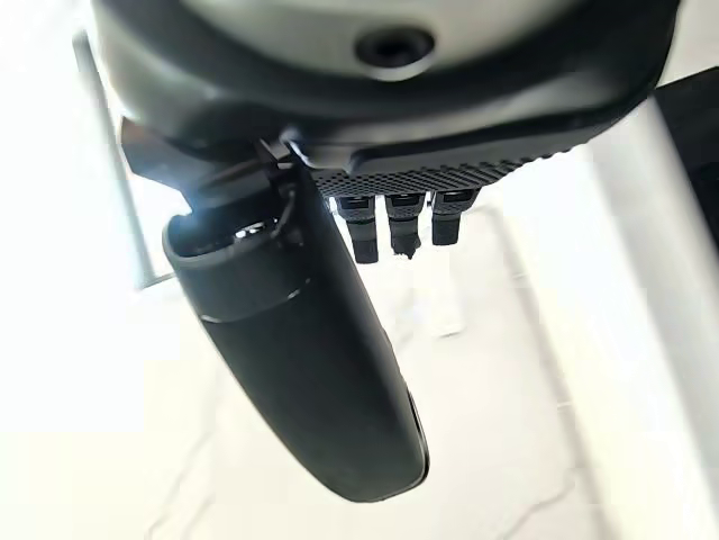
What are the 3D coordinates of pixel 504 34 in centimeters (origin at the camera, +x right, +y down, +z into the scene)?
(1.9, -3.2, 4.3)

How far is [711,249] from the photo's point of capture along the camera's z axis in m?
0.20

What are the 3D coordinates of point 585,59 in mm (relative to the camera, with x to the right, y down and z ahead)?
(30, -29, 45)

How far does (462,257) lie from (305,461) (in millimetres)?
682

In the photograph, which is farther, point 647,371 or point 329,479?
point 647,371

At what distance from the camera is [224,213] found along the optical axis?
0.06 m

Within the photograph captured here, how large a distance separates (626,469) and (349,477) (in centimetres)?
55.2

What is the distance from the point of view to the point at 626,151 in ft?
0.75

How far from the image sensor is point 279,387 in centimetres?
6.8

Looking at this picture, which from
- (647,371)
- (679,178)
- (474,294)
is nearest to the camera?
(679,178)

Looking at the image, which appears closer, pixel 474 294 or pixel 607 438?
pixel 607 438

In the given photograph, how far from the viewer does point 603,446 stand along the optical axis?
0.55 meters

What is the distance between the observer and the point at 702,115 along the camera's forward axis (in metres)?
0.20

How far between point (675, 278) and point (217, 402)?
819mm

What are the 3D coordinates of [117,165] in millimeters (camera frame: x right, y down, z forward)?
(-614, -297, 873)

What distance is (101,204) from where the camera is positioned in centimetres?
88.9

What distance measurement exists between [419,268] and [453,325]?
0.461ft

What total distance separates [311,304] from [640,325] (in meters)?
0.34

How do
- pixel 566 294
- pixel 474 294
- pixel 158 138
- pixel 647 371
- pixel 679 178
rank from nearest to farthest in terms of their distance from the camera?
pixel 158 138, pixel 679 178, pixel 647 371, pixel 566 294, pixel 474 294

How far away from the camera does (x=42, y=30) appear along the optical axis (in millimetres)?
974

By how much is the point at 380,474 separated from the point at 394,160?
7.0 centimetres

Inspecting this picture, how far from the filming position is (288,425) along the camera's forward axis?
73 mm

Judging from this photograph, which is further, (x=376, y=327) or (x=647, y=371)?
(x=647, y=371)
